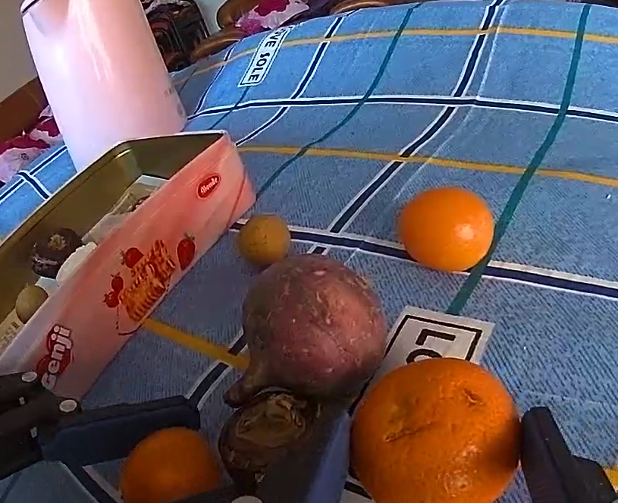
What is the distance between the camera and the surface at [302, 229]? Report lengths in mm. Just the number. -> 248
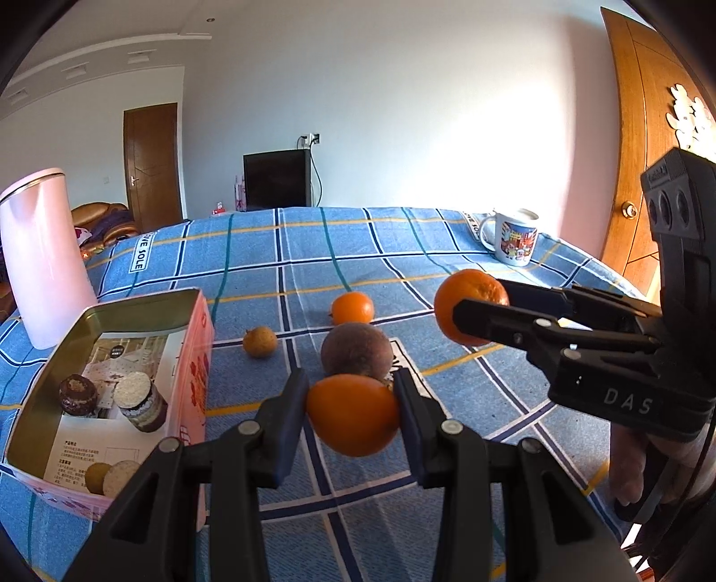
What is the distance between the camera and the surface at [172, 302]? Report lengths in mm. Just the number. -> 219
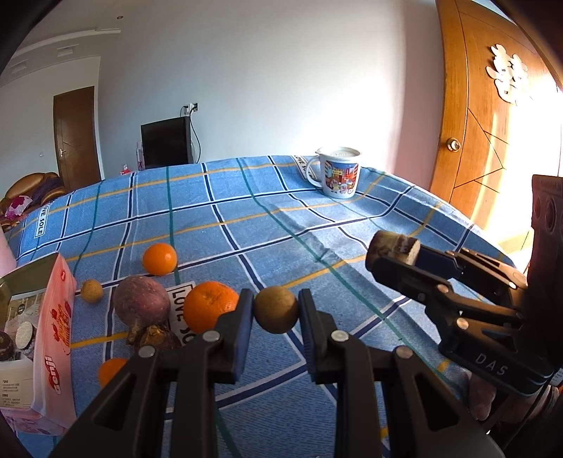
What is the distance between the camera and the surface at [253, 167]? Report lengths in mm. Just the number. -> 445
